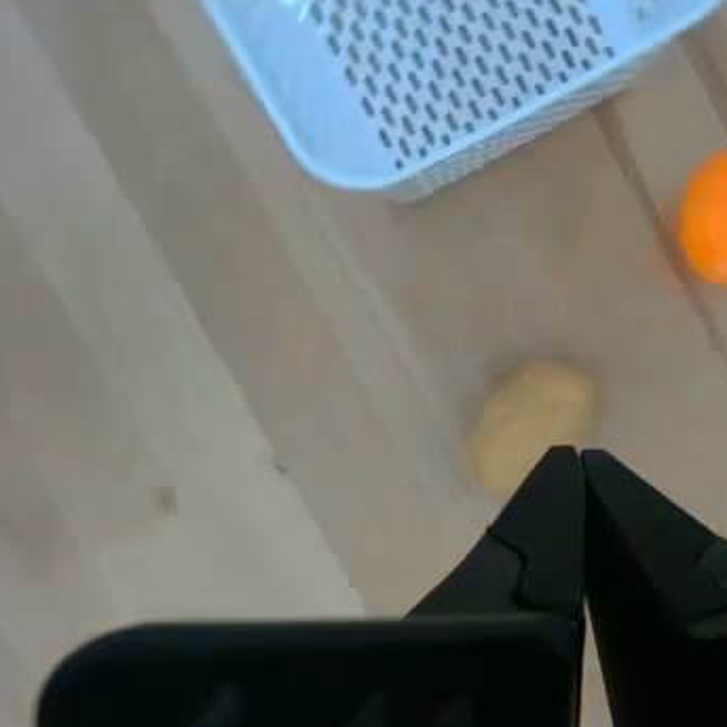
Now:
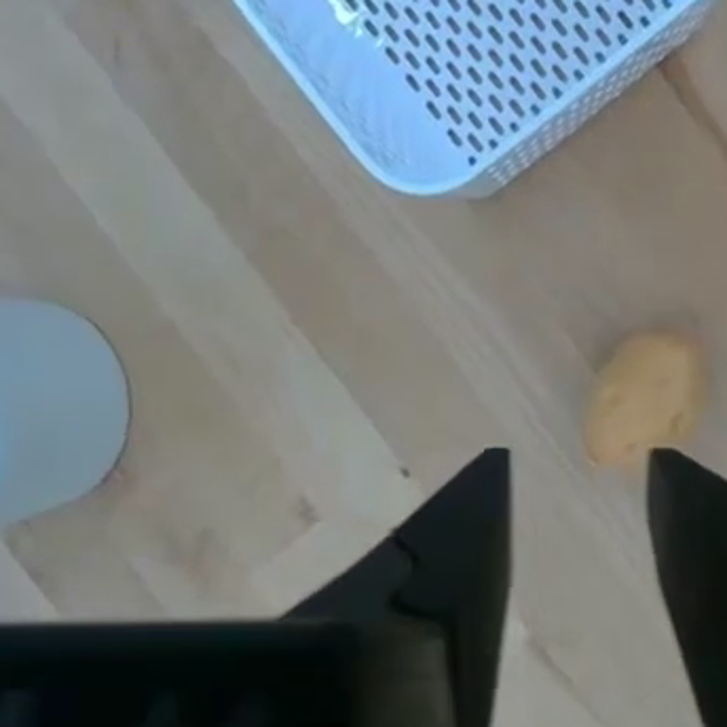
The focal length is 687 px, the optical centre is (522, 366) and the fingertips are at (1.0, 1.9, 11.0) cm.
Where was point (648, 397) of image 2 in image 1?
[538, 422]
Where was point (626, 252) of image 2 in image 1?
[537, 280]
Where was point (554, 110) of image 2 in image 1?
[488, 131]
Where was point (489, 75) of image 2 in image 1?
[429, 84]
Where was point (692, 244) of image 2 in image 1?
[600, 283]
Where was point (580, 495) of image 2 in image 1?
[456, 510]
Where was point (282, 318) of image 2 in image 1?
[176, 299]
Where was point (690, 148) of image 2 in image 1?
[611, 193]
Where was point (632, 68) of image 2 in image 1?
[568, 106]
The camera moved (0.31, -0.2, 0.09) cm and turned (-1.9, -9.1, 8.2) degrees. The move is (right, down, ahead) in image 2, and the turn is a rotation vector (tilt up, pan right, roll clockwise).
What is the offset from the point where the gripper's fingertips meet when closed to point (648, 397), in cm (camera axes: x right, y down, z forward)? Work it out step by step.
Same point in image 1: (538, 422)
Lens distortion: small
Without the rotation = (538, 422) rotated by (1.9, 9.1, -8.2) degrees = (654, 389)
Disparity in y = 389 - 397 = -8 px, too small to triangulate
Depth by eye ≈ 26.6 cm
Right of the camera = (x - centre x) · depth / focal length = (648 - 522) · 26.6 / 687 = 4.9 cm
Down from the camera = (y - centre y) · depth / focal length = (397 - 366) · 26.6 / 687 = 1.2 cm
From the fingertips = (right, down, depth) - fingertips = (4.9, 1.2, 26.6) - (1.0, 1.9, 11.0) = (3.9, -0.7, 15.6) cm
Between the fingers? no
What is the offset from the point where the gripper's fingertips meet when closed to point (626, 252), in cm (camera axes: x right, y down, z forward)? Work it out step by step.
Same point in image 1: (537, 280)
Lens distortion: small
Without the rotation = (537, 280) rotated by (1.9, 9.1, -8.2) degrees = (633, 246)
Disparity in x = 633 - 626 = 7 px, too small to triangulate
Depth by eye ≈ 28.6 cm
Right of the camera = (x - centre x) · depth / focal length = (626 - 522) · 28.6 / 687 = 4.3 cm
Down from the camera = (y - centre y) · depth / focal length = (252 - 366) · 28.6 / 687 = -4.7 cm
From the fingertips = (right, down, depth) - fingertips = (4.3, -4.7, 28.6) - (1.0, 1.9, 11.0) = (3.3, -6.6, 17.6) cm
Between the fingers? no
